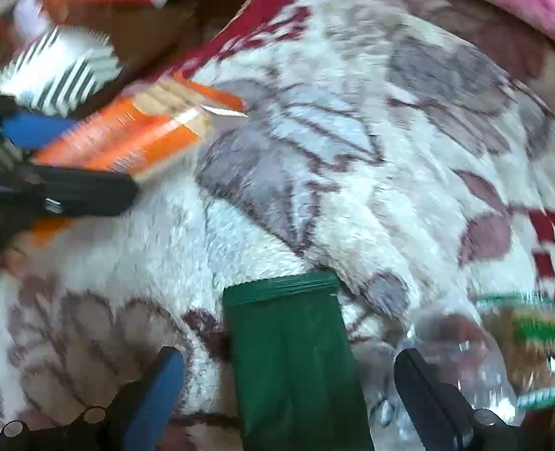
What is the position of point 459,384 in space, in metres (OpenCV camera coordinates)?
(0.067, 0.056, 0.090)

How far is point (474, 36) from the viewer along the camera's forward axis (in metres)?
0.23

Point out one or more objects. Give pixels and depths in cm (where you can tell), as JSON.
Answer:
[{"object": "striped tray", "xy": [57, 70]}, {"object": "clear wrapper", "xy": [463, 358]}, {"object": "dark green packet", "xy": [298, 389], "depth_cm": 10.7}, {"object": "small green-and-brown wrapped snack", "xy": [530, 337], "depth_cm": 10.8}]

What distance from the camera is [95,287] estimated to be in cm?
15.0

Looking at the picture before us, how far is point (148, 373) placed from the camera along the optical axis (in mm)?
89

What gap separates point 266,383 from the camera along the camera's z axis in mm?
110

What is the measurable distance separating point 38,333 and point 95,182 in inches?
4.45

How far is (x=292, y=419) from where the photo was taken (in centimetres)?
10.0

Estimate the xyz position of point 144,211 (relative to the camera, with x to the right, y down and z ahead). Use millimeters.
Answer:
(-76, -10, 170)

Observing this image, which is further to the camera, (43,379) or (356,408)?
(43,379)

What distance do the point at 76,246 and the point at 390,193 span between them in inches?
7.47

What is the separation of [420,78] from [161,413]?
28.1 cm

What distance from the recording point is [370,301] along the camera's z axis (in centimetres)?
13.7

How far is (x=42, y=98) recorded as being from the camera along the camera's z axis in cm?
19.0

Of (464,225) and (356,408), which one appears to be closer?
(356,408)

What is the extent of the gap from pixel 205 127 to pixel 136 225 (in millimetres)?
75

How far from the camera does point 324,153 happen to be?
181 mm

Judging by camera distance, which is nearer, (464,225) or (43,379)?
(43,379)
